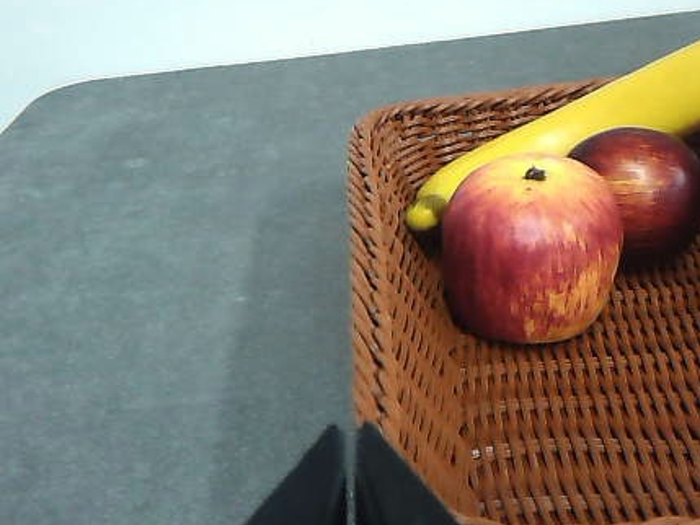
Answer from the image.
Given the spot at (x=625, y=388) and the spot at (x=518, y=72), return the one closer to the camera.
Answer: spot at (x=625, y=388)
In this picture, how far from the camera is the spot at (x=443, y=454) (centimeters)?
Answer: 23.7
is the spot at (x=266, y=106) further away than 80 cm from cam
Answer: no
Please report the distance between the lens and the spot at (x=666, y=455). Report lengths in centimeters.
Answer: 25.1
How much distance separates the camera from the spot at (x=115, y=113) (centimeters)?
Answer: 64.0
